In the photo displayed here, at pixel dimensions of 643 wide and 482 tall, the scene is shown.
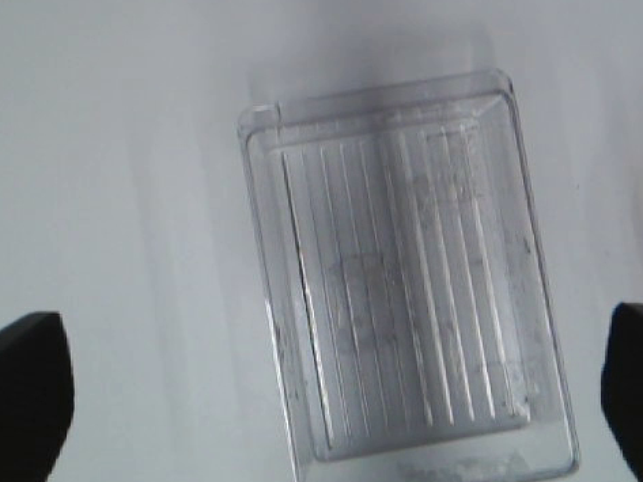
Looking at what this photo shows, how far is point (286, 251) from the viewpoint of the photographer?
36.3 centimetres

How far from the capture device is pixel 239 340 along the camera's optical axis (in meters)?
0.365

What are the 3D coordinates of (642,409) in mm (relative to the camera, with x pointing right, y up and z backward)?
(52, -27, -111)

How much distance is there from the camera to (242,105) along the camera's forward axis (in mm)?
359

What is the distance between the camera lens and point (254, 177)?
36.1cm

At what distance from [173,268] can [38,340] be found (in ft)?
0.835

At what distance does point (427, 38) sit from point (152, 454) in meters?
0.265

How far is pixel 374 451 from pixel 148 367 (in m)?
0.127

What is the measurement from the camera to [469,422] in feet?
1.207

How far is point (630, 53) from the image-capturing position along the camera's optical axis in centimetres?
35.8

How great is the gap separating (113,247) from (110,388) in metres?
0.074

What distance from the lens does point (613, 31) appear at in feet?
1.173

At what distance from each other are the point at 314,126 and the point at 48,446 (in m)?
0.264

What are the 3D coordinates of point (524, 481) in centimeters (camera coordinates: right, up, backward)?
(10.8, -12.7, -37.0)

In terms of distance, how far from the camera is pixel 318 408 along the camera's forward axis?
367 millimetres

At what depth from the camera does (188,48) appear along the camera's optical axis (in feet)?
1.172

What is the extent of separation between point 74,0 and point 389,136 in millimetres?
185

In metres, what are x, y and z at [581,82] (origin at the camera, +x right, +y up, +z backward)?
(0.142, 0.087, -0.359)
